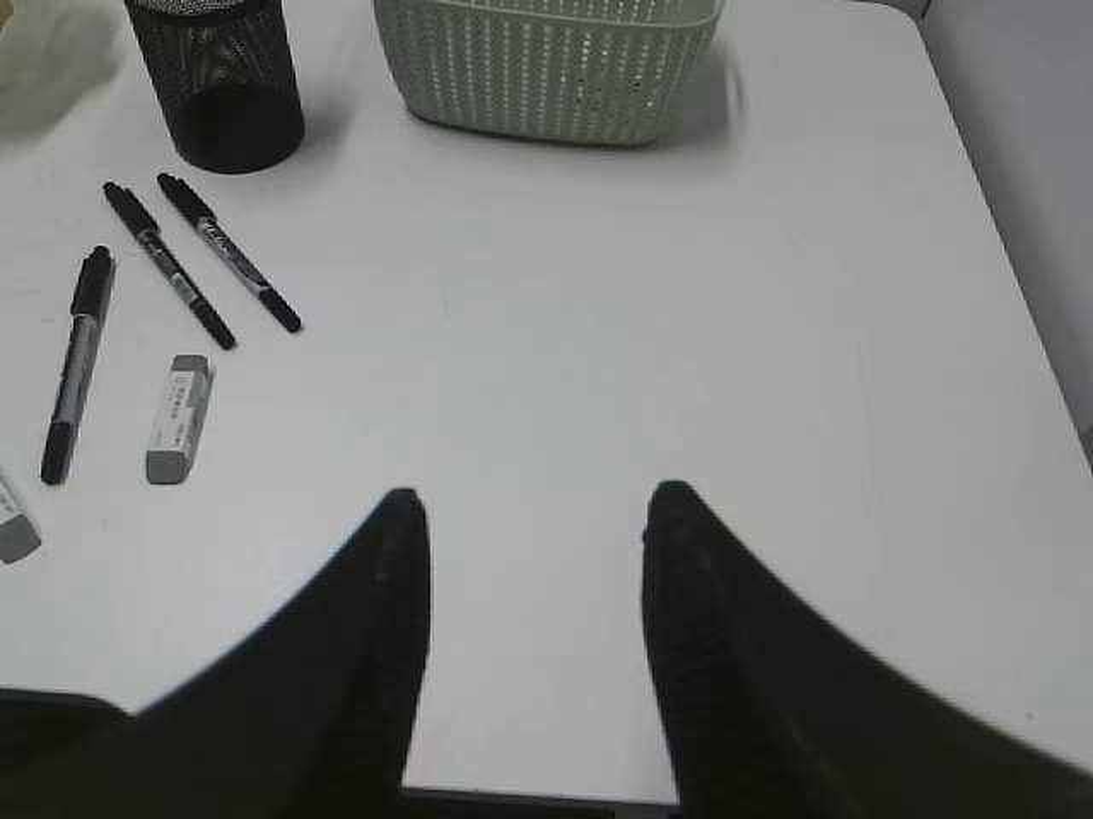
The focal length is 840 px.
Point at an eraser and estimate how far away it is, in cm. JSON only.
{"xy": [180, 418], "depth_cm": 36.6}
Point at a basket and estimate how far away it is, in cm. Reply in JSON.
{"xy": [593, 72], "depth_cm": 46.2}
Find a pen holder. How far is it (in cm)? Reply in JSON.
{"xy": [217, 58], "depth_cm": 42.9}
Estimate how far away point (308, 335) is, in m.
0.411
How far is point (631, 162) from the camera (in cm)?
50.4
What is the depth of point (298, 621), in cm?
8.2
